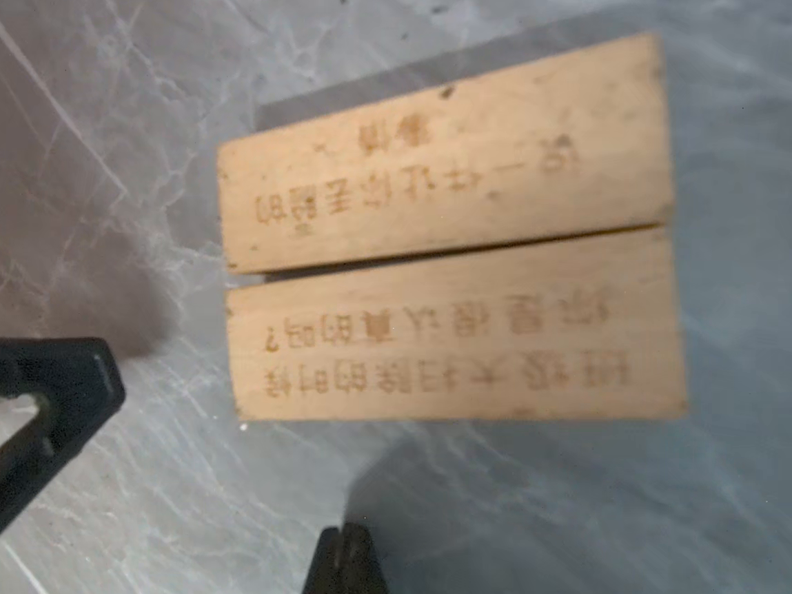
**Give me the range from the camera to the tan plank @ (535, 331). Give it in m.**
The camera sees the tan plank @ (535, 331) at a depth of 0.070m.

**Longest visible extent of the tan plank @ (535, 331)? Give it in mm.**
The estimated length of the tan plank @ (535, 331) is 74mm.

